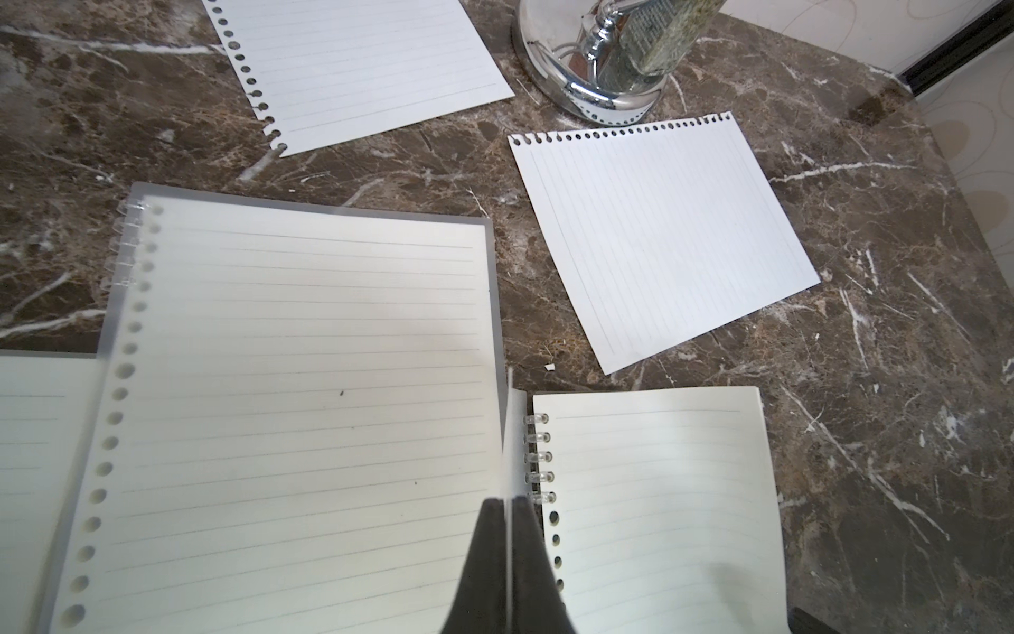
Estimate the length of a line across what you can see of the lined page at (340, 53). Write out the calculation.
Physical size ~ 17.6 cm
Opposite edges: (240, 79), (470, 21)
Size in pixels = sqrt((470 - 240)**2 + (79 - 21)**2) = 237 px
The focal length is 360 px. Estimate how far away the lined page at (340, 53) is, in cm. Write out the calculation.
Depth = focal length * physical size / size in pixels = 360 * 17.6 / 237 = 26.7 cm
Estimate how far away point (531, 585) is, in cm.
6.6
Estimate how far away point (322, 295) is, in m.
0.193
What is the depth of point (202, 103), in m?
0.211
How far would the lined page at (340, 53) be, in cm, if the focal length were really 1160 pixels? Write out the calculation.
Depth = focal length * physical size / size in pixels = 1160 * 17.6 / 237 = 86.1 cm
